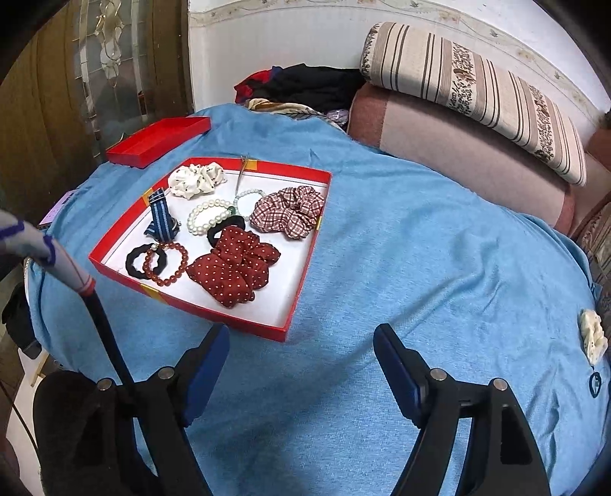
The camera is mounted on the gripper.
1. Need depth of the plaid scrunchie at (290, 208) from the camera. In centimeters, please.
The plaid scrunchie at (290, 208) sits about 27.9 centimeters away.
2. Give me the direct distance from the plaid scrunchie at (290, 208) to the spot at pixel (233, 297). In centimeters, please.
Best guess: 13.5 centimeters.
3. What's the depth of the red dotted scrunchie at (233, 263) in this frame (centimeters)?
21.6 centimeters from the camera.
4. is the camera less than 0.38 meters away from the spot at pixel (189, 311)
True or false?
true
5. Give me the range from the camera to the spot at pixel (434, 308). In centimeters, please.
The depth is 22.2 centimeters.
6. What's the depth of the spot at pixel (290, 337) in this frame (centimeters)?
20.1 centimeters, roughly.
